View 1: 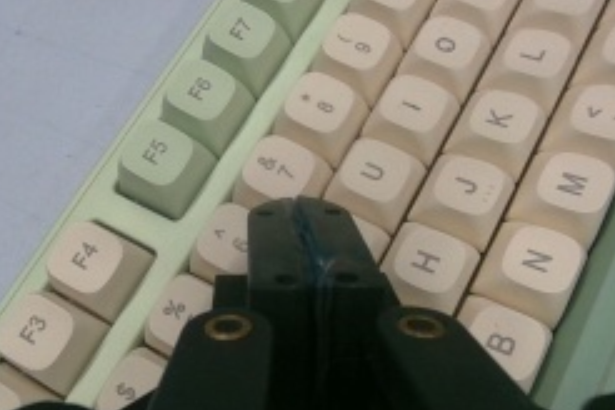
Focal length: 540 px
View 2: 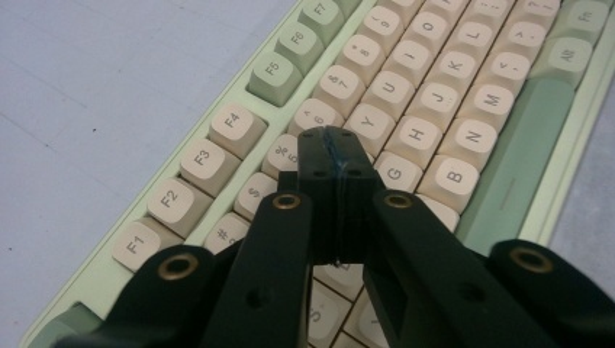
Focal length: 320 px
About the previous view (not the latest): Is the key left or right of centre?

left

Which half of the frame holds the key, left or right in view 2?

left

